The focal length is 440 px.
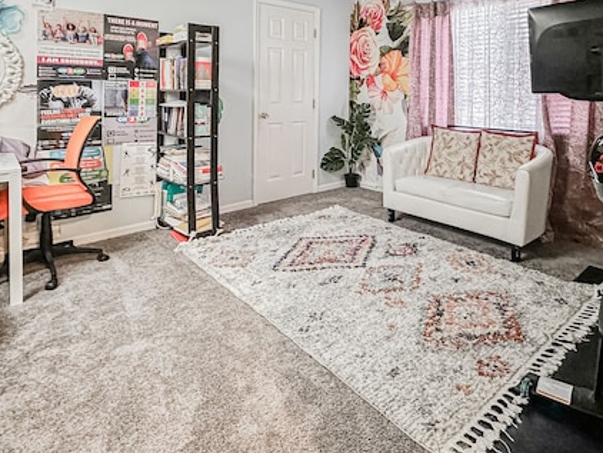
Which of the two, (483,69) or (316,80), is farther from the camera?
(316,80)

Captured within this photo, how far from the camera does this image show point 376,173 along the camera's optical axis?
5272 millimetres

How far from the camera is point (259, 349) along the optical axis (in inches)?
84.6

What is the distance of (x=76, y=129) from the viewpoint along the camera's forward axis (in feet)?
10.2

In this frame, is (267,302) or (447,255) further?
(447,255)

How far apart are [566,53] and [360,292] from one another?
1677mm

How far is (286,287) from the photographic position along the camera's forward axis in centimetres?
275

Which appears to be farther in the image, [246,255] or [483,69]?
[483,69]

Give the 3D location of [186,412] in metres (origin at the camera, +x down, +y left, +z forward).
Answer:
(0.69, 0.42, 1.76)

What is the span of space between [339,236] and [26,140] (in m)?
2.44

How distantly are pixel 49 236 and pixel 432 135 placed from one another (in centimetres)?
324

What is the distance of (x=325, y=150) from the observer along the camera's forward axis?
522cm

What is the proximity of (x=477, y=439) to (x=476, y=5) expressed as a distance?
372 centimetres

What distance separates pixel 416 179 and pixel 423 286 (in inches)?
55.0

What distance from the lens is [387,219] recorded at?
13.4ft

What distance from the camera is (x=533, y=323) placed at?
2221 millimetres

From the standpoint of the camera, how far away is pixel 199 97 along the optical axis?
11.7ft

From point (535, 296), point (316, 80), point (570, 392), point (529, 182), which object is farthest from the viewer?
point (316, 80)

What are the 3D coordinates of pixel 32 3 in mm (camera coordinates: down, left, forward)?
(-1581, 1892, 3084)

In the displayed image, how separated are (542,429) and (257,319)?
4.58 ft

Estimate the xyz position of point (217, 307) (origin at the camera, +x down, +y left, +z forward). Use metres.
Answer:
(0.44, 0.46, 2.55)

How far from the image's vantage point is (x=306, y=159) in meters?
5.06

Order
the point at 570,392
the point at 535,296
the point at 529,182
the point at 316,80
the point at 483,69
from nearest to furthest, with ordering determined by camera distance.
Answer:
the point at 570,392, the point at 535,296, the point at 529,182, the point at 483,69, the point at 316,80
